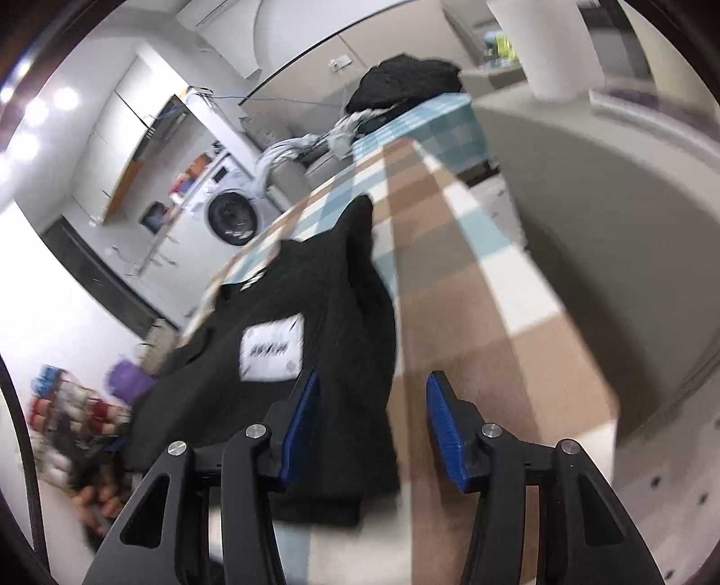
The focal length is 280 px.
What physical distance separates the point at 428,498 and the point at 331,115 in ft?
8.91

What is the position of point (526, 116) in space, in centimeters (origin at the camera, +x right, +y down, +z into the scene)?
(14.4, -18.6, 18.4)

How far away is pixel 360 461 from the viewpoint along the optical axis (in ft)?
0.40

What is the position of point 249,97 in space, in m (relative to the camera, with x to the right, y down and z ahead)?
(-1.185, -2.047, 1.855)

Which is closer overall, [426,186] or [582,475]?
[582,475]

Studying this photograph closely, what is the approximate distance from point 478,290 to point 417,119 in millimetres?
1288

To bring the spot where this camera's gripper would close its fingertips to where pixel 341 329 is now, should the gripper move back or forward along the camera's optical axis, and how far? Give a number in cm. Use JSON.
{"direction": "forward", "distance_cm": 4.2}

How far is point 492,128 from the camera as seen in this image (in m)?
0.28

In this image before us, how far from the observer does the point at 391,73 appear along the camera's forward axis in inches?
54.49

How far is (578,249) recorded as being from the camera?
0.22 m

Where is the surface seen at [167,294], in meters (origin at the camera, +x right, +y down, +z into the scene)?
(-2.489, -0.220, 2.680)

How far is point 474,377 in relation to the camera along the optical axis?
13.2 centimetres

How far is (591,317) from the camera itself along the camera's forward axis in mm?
251

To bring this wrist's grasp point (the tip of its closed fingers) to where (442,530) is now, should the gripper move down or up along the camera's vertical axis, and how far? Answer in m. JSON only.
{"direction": "down", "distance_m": 0.060}

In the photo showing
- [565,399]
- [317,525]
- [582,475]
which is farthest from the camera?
[317,525]

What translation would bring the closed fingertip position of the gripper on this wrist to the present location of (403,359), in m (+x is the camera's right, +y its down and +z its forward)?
(0.017, -0.008, 0.038)

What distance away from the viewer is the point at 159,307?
8.698ft

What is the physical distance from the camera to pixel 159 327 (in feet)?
4.85

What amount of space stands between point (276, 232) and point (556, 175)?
55.6 centimetres

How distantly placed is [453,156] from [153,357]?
2.06m

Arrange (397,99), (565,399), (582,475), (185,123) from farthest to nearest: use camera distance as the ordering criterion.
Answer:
(185,123) → (397,99) → (565,399) → (582,475)

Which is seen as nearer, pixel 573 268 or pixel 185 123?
pixel 573 268

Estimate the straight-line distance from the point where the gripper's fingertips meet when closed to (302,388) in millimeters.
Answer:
40

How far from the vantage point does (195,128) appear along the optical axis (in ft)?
6.41

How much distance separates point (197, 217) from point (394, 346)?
104.26 inches

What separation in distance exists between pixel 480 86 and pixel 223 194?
2.07 meters
